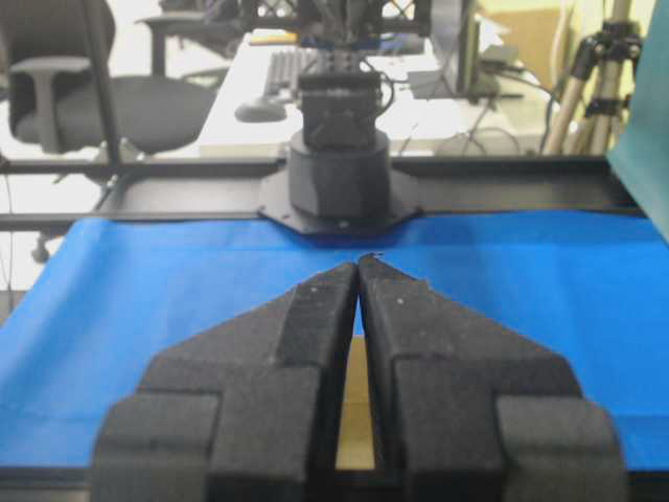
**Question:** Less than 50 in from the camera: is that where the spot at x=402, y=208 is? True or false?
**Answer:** true

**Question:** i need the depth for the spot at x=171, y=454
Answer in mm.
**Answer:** 80 mm

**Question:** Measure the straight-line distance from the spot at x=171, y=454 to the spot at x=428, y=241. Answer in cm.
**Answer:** 63.6 cm

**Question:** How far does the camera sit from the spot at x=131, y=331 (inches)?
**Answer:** 23.4 in

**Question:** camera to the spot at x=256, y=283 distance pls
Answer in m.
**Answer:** 0.656 m

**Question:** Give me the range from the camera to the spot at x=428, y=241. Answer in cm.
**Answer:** 70.3 cm

